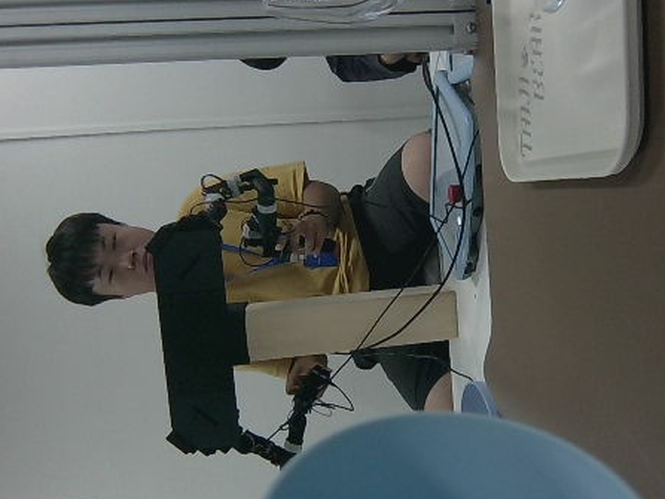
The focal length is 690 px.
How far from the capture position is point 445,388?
56.46 inches

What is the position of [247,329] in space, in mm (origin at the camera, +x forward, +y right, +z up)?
(1277, -153, -147)

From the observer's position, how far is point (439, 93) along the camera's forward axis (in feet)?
3.771

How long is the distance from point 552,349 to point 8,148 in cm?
236.8

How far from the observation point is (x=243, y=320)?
1.275m

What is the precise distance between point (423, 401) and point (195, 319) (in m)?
0.527

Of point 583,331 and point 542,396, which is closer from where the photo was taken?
point 583,331

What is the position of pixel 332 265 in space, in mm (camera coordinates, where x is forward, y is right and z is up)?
(1690, 1, -40)

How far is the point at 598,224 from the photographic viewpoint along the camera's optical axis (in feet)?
1.399

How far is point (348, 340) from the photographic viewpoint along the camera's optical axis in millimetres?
1289

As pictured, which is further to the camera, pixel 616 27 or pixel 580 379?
pixel 580 379

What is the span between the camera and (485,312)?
1089mm

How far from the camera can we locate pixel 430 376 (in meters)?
1.475

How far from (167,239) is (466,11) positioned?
0.766m

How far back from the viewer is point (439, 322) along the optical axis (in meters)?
1.289

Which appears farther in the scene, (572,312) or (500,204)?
(500,204)

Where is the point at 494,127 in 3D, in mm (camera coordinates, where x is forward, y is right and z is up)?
(620, 147, 111)

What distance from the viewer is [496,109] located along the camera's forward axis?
24.02 inches

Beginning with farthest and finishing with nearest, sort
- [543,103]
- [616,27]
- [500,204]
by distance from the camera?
[500,204]
[543,103]
[616,27]

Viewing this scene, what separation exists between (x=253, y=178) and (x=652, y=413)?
3.535 ft

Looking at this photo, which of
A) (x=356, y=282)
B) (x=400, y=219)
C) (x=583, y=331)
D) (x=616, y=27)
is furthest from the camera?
(x=356, y=282)

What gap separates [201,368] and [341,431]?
43.25 inches

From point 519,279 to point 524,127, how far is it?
13.3 centimetres
